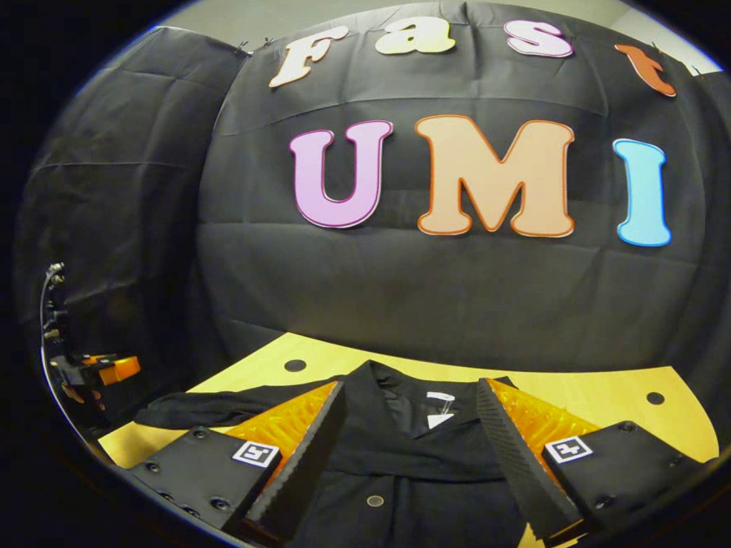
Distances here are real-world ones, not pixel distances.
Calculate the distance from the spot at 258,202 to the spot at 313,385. 60.9 cm
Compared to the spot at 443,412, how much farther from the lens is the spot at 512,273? 12.9 cm
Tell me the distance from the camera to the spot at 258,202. 77.5 cm
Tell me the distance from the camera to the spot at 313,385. 51.1 cm
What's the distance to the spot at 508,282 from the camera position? 55.2 cm
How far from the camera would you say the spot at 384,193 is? 62.7 cm
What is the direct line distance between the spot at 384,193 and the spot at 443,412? 54.5 cm
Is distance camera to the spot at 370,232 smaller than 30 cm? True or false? false
